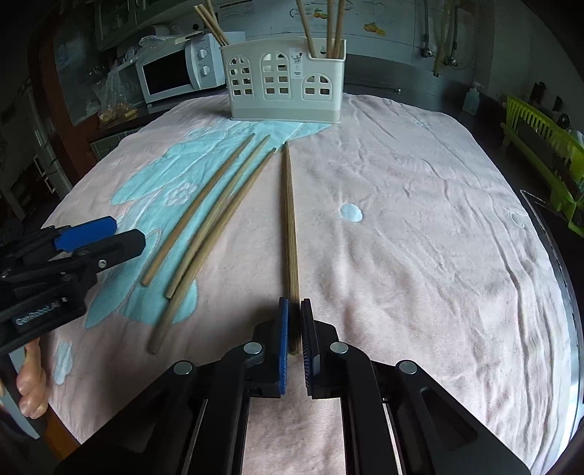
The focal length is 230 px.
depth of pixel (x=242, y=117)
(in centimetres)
Approximately 33.9 cm.
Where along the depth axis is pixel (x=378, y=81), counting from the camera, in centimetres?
Approximately 76.0 cm.
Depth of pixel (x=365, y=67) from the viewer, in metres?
Approximately 0.732 m.
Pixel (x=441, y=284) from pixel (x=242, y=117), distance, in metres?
Approximately 0.379 m.
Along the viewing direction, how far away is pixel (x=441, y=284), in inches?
Approximately 5.2 in.
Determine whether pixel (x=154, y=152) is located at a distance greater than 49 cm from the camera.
Nope.
